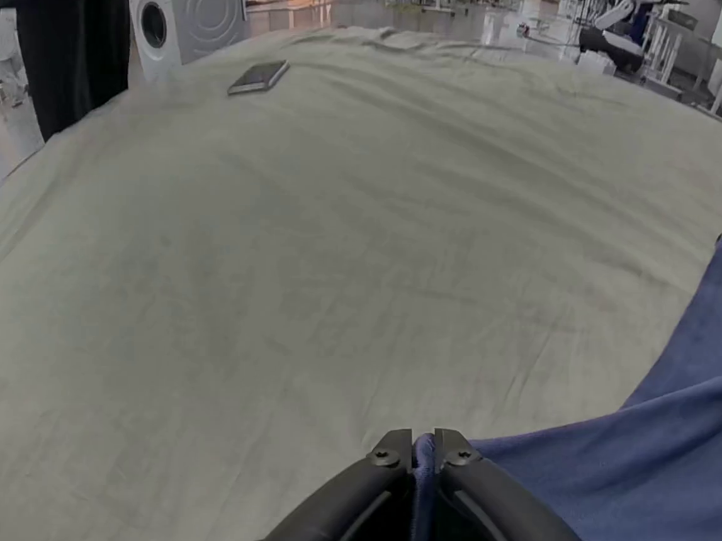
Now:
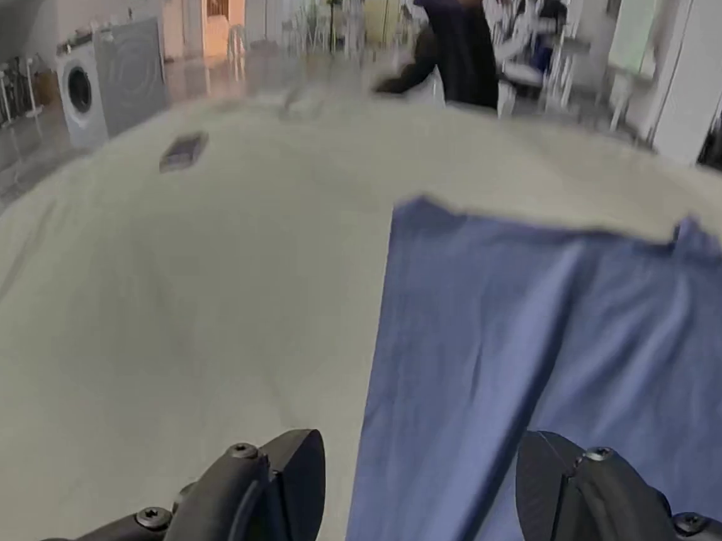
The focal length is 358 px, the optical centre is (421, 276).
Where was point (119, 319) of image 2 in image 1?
[141, 285]
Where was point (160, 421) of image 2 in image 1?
[177, 459]
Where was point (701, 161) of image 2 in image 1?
out of view
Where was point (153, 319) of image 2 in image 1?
[185, 292]
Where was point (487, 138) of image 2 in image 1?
[615, 102]
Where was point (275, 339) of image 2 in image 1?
[363, 348]
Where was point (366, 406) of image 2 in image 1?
hidden
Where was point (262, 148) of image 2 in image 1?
[353, 80]
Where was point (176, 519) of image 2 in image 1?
on the gripper
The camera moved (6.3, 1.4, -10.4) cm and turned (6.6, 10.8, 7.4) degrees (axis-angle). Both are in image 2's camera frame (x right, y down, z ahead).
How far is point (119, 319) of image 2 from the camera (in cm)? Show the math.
Match in image 1: (141, 285)
Lens distortion: too large to triangulate
Depth by eye ≈ 26.6 cm
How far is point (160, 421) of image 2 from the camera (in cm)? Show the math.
Match in image 1: (177, 459)
Lens distortion: too large to triangulate
Depth by eye ≈ 20.5 cm
